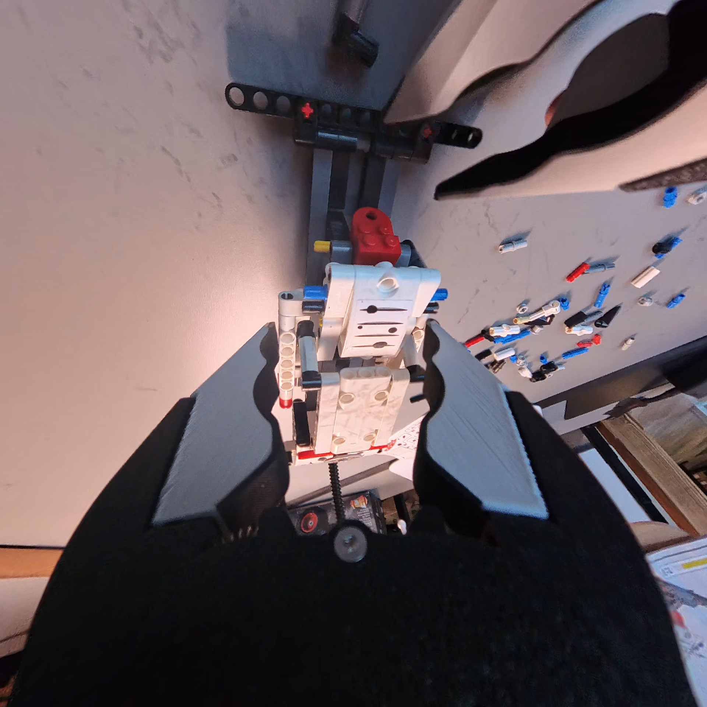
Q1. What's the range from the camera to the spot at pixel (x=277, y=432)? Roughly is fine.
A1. About 8 cm

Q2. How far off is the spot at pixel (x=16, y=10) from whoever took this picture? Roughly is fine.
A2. About 9 cm

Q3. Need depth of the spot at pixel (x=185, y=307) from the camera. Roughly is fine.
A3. About 17 cm

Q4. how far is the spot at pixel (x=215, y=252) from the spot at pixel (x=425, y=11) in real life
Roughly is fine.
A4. About 13 cm

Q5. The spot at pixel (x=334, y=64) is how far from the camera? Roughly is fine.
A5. About 11 cm

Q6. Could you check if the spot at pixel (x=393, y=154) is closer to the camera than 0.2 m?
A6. Yep

